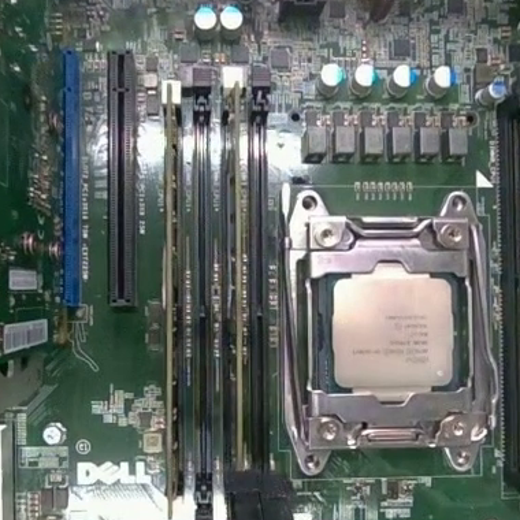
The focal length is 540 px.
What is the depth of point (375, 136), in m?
0.194
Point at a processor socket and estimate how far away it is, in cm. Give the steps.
Pixel: (389, 323)
Edge pixels: (282, 330), (490, 330)
Apparent size = 490 − 282 = 208 px
True size ≈ 7.6 cm
Distance from the camera = focal length × true size / apparent size = 540 × 7.6 / 208 = 19.7 cm
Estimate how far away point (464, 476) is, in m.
0.199
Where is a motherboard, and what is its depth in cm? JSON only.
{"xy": [62, 405], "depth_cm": 19.5}
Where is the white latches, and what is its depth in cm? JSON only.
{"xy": [171, 89], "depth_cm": 17.7}
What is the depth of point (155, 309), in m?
0.196
